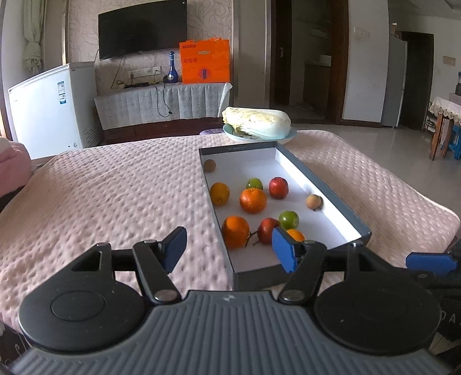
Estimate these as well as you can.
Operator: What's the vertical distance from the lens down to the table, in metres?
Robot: The camera is at 0.207 m.
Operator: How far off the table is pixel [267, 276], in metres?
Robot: Its height is 0.027 m.
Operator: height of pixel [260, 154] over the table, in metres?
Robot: It's 0.015 m up.
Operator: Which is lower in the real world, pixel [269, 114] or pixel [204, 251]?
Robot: Pixel [204, 251] is lower.
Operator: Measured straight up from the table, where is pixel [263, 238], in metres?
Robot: Its height is 0.016 m.
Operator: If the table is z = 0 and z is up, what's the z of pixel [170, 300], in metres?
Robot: It's 0.149 m up.
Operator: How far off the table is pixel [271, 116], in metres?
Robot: Its height is 0.073 m.
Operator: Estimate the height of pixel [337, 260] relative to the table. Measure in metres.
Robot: Its height is 0.130 m.
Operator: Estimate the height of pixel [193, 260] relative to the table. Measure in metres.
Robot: Its height is 0.000 m.
